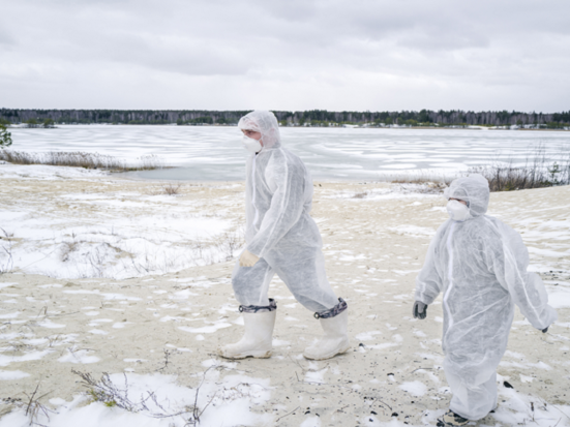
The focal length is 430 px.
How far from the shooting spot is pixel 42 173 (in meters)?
21.1

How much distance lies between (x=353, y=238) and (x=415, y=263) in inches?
84.0

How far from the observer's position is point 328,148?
42.4m

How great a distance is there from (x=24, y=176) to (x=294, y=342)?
2019 centimetres

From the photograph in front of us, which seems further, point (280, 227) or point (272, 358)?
point (272, 358)

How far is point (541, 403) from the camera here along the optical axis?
8.04 feet

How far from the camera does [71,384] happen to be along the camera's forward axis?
106 inches

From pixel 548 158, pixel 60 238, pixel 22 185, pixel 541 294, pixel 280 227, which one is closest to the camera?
pixel 541 294

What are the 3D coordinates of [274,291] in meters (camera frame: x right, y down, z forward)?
(-0.11, 0.93, 5.18)

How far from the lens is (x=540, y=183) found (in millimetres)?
15812

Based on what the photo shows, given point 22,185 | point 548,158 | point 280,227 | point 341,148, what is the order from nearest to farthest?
point 280,227 < point 22,185 < point 548,158 < point 341,148

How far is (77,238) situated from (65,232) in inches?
36.7

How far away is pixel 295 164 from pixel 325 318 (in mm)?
1147

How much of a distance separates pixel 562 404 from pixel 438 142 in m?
51.7

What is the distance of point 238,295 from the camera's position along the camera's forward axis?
3021mm

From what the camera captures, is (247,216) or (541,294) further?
(247,216)

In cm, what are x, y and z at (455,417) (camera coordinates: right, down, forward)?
(95, 114, 232)

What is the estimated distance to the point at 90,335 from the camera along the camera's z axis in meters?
3.53

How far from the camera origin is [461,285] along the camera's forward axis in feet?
7.33

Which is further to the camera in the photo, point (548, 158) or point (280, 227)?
point (548, 158)

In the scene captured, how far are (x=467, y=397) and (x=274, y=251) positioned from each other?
4.73ft

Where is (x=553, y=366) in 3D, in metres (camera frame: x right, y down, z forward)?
(1.92, 1.09, 2.92)

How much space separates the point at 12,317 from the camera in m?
3.86
